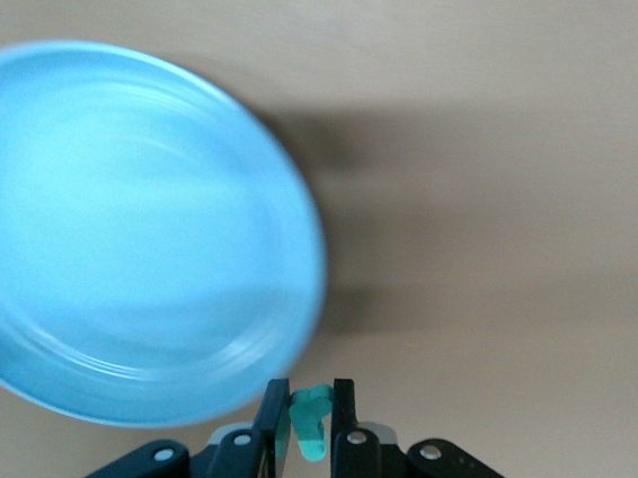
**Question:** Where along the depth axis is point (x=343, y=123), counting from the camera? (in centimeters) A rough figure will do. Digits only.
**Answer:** 21

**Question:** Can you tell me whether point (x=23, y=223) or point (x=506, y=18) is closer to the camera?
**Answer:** point (x=506, y=18)

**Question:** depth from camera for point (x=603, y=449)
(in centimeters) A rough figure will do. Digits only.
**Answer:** 28

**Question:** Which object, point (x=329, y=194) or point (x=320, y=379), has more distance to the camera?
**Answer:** point (x=320, y=379)

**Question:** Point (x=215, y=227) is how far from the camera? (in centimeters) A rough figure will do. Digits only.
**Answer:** 22

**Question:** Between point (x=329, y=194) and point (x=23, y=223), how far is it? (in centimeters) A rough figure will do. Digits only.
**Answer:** 15

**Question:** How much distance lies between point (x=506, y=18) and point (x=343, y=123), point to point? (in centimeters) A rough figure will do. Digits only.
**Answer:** 9

